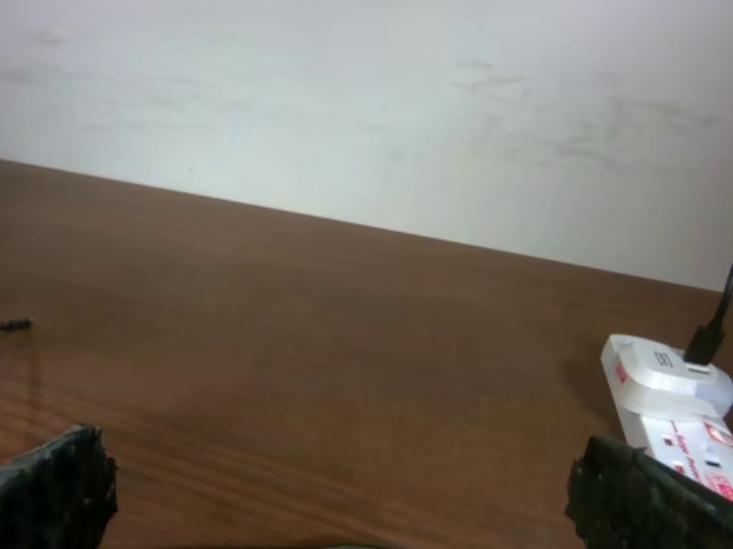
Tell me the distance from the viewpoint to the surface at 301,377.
Approximately 37.3cm.
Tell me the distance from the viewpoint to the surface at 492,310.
Approximately 49.3cm.
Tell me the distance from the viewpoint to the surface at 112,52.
Approximately 60.3cm.
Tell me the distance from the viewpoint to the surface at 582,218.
Approximately 58.7cm.
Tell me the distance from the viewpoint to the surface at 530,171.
Approximately 57.5cm.
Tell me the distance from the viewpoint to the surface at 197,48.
Approximately 58.2cm.
